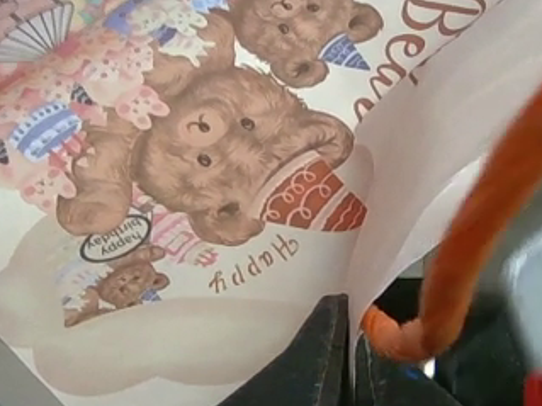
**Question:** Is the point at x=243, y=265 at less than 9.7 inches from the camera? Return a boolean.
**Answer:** True

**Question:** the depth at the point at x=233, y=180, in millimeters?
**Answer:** 169 millimeters

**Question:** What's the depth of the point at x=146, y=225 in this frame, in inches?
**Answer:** 6.5 inches

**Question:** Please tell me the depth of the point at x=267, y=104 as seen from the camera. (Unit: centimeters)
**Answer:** 17.8 centimeters

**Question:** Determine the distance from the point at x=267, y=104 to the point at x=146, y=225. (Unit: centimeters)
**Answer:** 4.4 centimeters

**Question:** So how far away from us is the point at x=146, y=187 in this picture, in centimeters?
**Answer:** 16.9 centimeters

